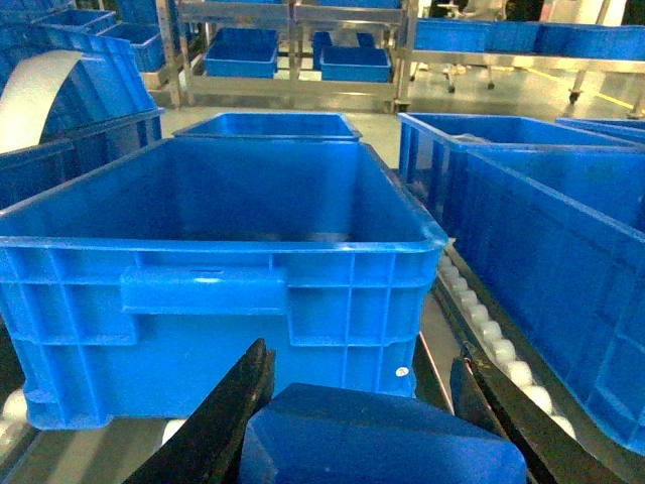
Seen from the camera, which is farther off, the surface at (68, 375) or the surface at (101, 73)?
surface at (101, 73)
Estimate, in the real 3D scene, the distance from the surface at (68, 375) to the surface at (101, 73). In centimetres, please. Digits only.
69.3
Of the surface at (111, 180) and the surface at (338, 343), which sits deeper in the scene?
surface at (111, 180)
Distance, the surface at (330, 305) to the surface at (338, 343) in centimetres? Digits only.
3.1
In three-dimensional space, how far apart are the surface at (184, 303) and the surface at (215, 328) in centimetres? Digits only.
3.8
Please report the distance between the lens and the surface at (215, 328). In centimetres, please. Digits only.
28.6
